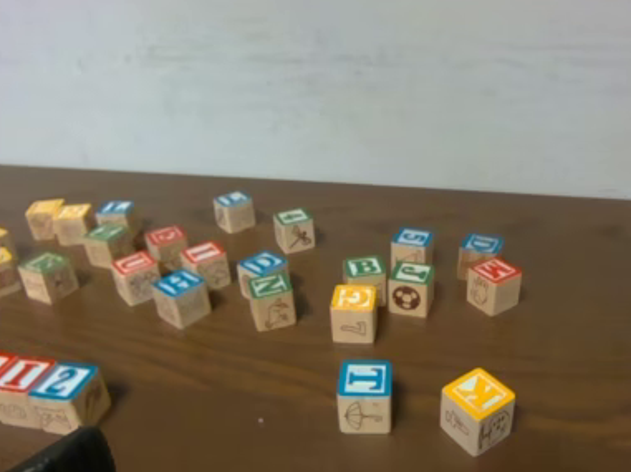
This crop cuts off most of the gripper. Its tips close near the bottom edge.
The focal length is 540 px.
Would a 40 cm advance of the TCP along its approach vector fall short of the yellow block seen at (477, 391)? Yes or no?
no
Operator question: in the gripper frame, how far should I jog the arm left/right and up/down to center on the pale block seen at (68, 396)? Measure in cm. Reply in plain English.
To line the gripper up with the pale block seen at (68, 396) in its own frame, it should move 17.2 cm left and 12.5 cm down.
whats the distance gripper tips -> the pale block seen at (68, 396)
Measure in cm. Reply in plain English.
Measured from the fingertips, the pale block seen at (68, 396) is 27.4 cm away.
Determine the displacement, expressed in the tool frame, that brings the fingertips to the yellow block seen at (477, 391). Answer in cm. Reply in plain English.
In the end effector's own frame, reaching the yellow block seen at (477, 391) takes a move of 6.0 cm right, 11.7 cm down and 17.1 cm forward.
